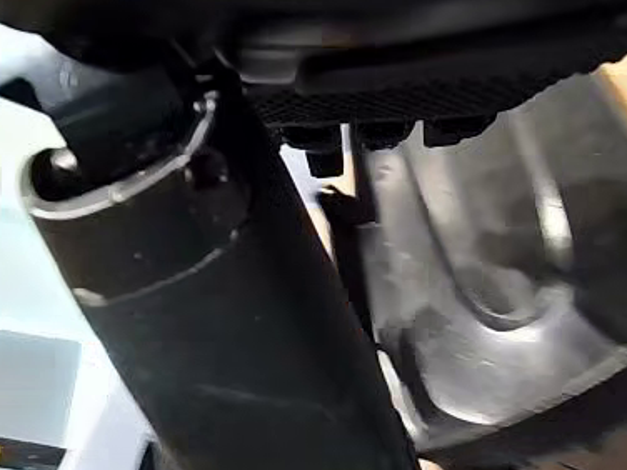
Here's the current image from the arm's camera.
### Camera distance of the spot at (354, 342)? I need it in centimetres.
7.6 centimetres

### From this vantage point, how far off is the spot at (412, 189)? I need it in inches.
9.6 inches

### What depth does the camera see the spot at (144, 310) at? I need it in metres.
0.061 metres

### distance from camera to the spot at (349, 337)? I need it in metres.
0.076 metres

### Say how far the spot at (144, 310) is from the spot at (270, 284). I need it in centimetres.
1.6 centimetres

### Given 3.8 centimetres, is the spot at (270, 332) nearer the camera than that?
no

